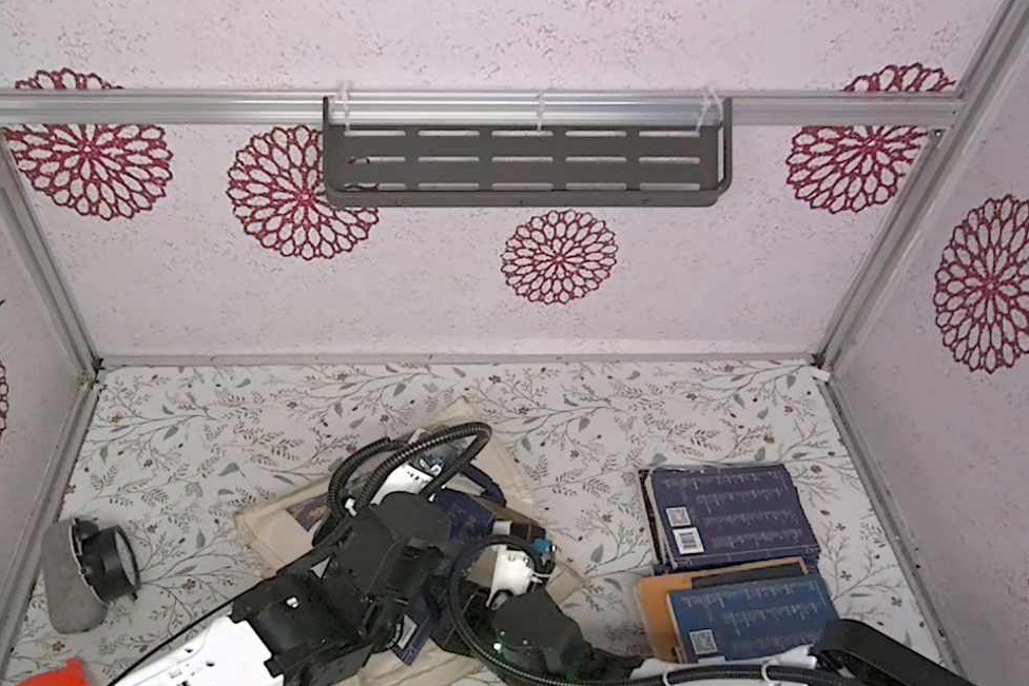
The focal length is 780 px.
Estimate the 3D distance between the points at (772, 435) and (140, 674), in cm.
96.0
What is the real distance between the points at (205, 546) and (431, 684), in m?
0.35
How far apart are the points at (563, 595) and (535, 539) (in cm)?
17.0
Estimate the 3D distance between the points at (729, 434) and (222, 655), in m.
0.87
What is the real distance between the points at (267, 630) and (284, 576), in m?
0.06
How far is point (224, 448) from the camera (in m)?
1.13
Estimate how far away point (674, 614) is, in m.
0.89
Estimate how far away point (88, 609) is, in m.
0.94
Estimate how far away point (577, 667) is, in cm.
66.8
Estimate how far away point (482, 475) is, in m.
0.81
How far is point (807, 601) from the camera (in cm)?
89.5
